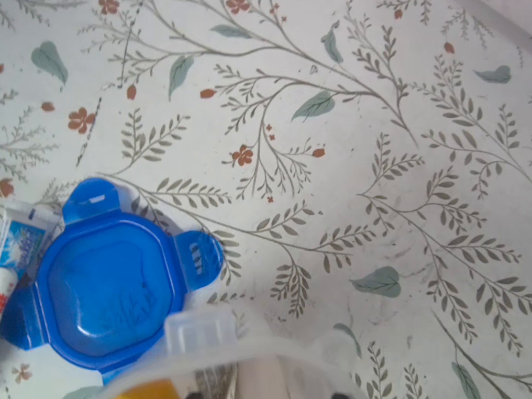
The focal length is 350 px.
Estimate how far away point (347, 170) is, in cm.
23.8
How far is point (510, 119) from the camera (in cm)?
25.2
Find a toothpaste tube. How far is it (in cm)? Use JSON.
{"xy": [28, 221], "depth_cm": 20.7}
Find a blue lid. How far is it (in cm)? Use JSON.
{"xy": [119, 272], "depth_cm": 21.6}
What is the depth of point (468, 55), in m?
0.26
